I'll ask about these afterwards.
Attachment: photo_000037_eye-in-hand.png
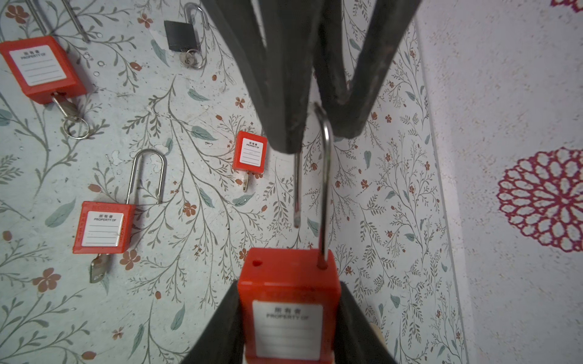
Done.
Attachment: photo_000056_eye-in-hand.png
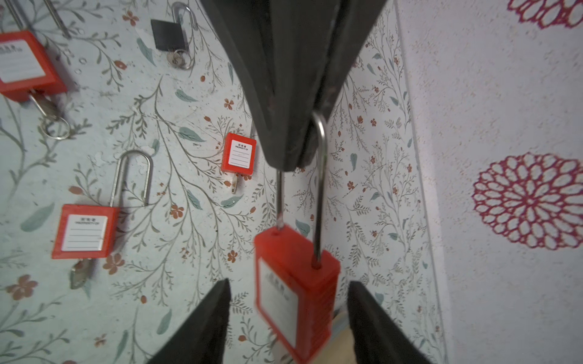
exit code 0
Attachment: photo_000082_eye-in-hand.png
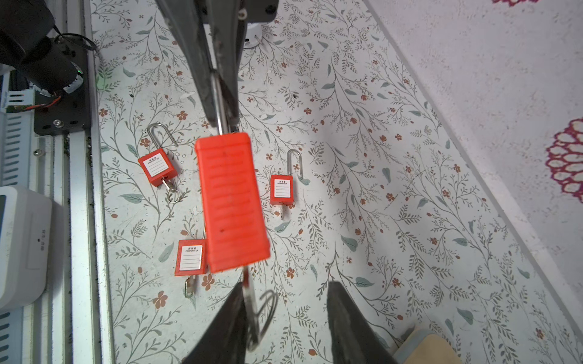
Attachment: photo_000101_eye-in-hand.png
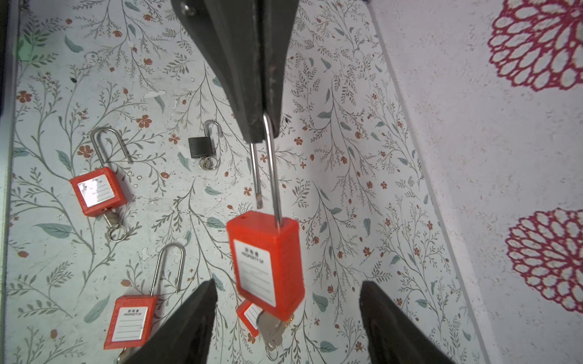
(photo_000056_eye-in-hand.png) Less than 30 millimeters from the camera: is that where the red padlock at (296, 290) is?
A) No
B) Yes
A)
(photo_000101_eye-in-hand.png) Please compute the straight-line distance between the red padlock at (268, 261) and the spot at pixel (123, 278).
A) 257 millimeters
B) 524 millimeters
A)
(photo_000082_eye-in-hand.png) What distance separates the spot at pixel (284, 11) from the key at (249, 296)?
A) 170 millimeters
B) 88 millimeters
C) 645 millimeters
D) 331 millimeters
C)
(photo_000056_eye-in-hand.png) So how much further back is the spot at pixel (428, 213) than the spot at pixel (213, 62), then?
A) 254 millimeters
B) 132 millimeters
A)
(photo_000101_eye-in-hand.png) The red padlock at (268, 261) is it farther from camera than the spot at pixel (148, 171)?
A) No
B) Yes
A)
